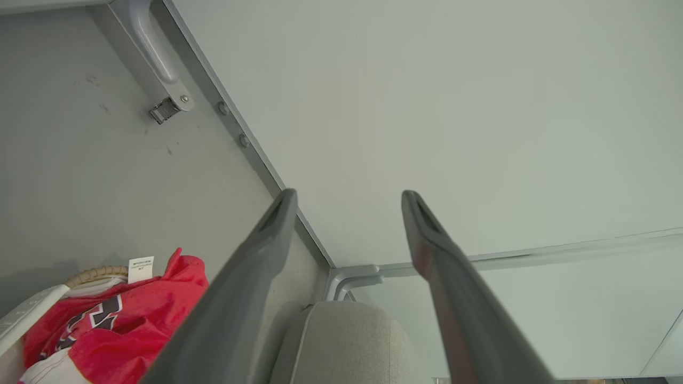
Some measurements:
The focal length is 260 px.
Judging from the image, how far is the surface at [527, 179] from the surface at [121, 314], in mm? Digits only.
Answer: 790
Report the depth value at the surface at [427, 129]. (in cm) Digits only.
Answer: 59.1
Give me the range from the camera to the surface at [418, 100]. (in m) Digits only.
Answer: 0.554
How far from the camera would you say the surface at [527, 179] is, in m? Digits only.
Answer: 0.621
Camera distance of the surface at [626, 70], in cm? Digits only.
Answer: 44.2
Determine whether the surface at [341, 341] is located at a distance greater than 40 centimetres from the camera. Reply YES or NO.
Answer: YES
